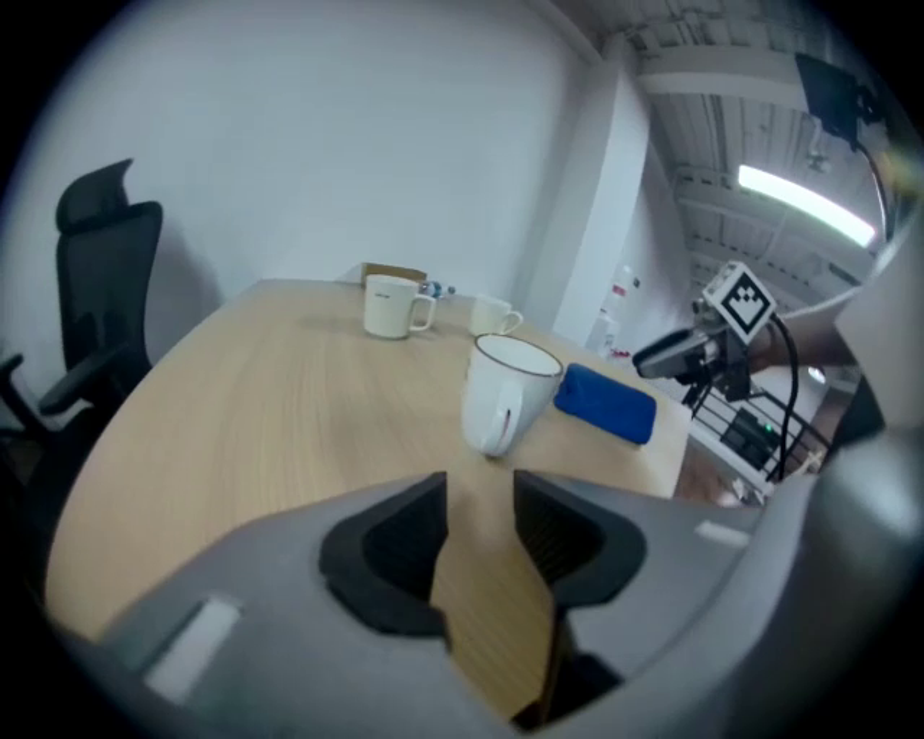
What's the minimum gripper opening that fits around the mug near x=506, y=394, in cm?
7 centimeters

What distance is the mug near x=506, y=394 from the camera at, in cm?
15 centimeters

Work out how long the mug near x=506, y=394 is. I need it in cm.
11 centimeters

